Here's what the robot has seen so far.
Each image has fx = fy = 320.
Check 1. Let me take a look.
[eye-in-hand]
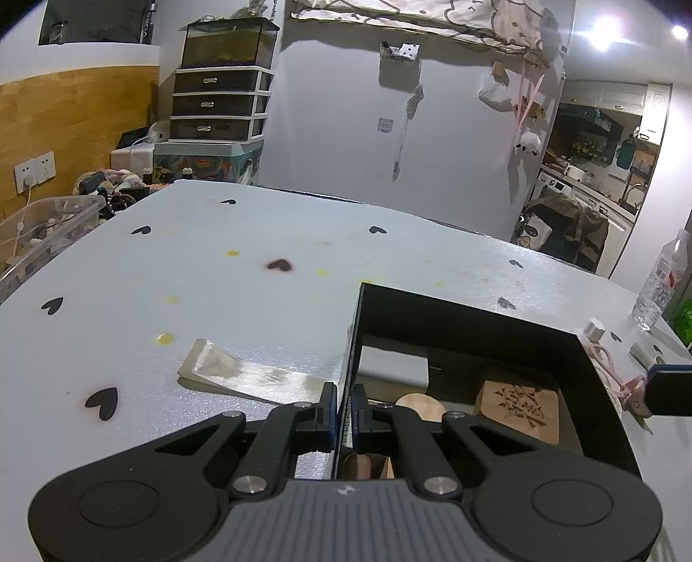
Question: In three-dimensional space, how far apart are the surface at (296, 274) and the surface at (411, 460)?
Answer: They're about 30.0 centimetres apart.

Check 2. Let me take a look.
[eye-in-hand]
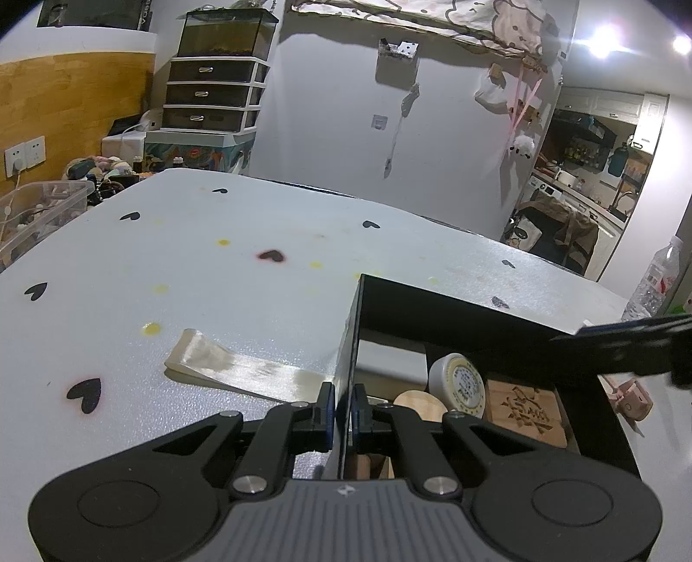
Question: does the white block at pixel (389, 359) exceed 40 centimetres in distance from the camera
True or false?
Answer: False

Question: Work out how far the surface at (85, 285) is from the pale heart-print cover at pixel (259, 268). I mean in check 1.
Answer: approx 20.5 centimetres

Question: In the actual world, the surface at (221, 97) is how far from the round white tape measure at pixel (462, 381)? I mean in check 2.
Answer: Close to 111.3 centimetres.

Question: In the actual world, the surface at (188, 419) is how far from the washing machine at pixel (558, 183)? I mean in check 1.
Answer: 322.6 centimetres

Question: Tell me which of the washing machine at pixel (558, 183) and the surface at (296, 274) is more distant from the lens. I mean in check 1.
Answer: The washing machine at pixel (558, 183) is the more distant one.

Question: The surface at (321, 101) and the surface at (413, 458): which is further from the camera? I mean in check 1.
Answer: the surface at (321, 101)

